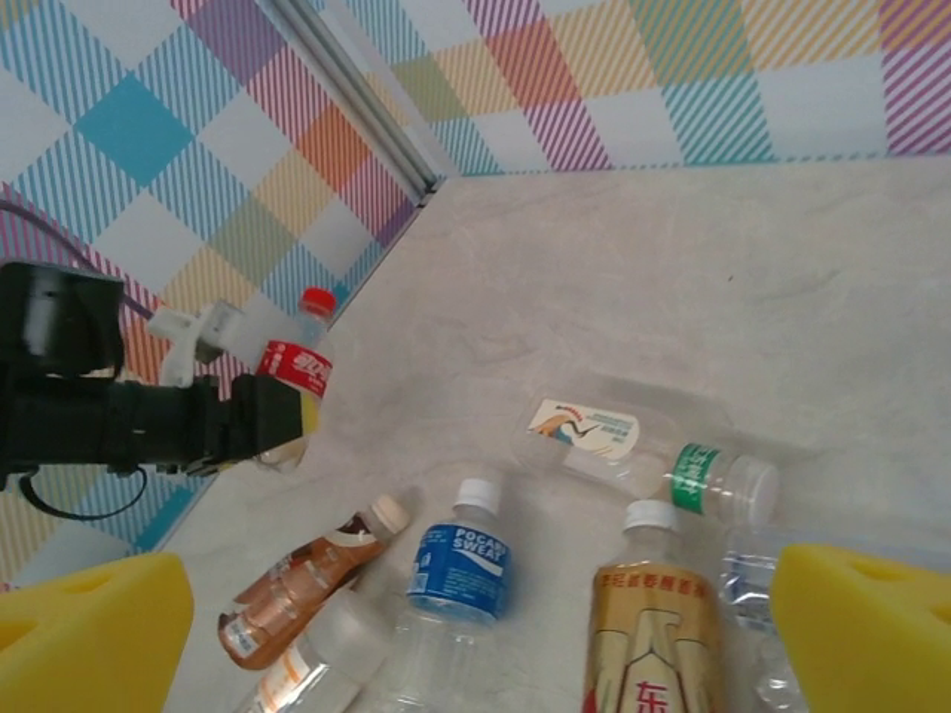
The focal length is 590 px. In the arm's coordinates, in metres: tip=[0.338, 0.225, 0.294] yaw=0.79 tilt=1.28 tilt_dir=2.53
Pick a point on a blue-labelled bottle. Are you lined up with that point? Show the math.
Blue-labelled bottle: pixel (461, 572)
Where the gripper would land if lowered vertically: below the image
Offset right in the image: about -0.135 m
Offset up in the image: about 0.119 m
Image right, in the arm's axes = (cos(yaw), sin(yaw)) = (cos(0.79), sin(0.79)) = (0.704, 0.710)
Image up, in the arm's axes = (-sin(yaw), cos(yaw)) = (-0.710, 0.704)
Move = offset right * image right + offset up * image up = -0.135 * (0.704, 0.710) + 0.119 * (-0.710, 0.704) = (-0.180, -0.012) m
New position = tip + move = (0.338, 0.225) + (-0.180, -0.012) = (0.158, 0.213) m
Length of the move = sqrt((-0.180)^2 + (-0.012)^2) = 0.180 m
Lined up (within 0.02 m)? 0.180 >= 0.02, so no
